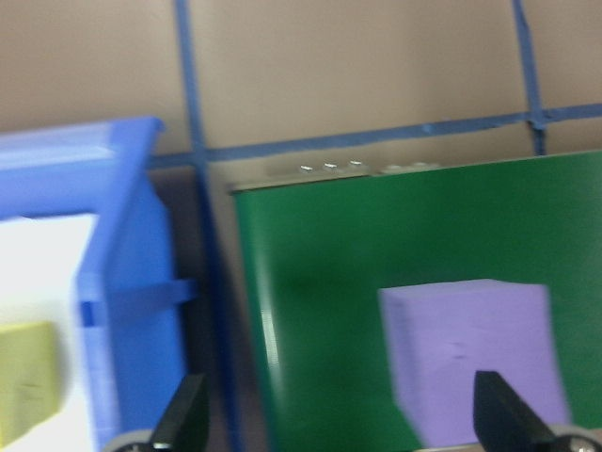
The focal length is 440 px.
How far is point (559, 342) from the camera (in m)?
0.229
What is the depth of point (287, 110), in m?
0.308
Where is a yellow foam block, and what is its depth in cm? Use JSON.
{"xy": [30, 376], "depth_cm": 24.4}
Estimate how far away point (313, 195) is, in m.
0.238
